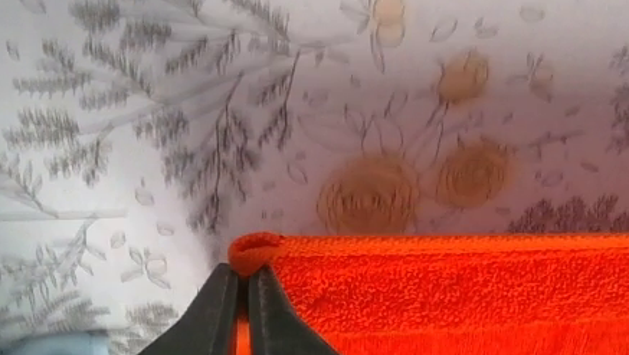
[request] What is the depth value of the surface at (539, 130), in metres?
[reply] About 0.242 m.
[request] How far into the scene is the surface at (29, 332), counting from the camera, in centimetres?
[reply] It's about 23.6 cm away.
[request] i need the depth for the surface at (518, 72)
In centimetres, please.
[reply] Looks like 23.0 cm.
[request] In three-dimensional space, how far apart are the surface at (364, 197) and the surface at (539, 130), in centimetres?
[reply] It comes to 7.0 cm.
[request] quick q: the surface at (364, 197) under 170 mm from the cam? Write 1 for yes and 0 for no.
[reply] 0
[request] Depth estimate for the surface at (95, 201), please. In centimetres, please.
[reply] About 21.8 cm from the camera.
